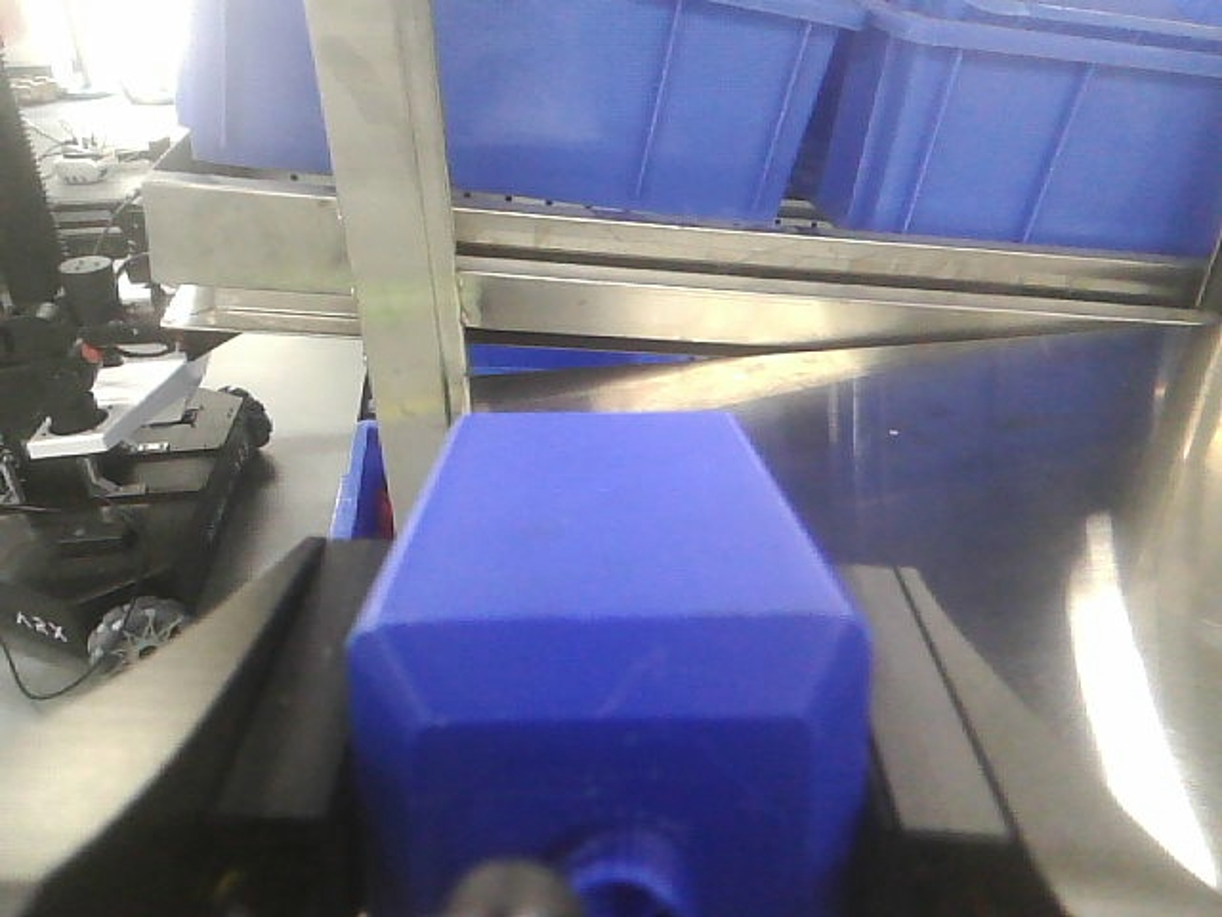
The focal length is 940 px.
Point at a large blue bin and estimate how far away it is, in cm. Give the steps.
Location: (608, 650)
Edge pixels: (350, 664), (867, 664)
Apparent span = 867 - 350 = 517 px
Physical span ≈ 3.9 cm
Distance = focal length · physical span / apparent span = 940 · 3.9 / 517 = 7.1 cm
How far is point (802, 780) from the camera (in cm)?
6.9
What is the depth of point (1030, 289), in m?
0.700
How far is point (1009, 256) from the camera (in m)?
0.685
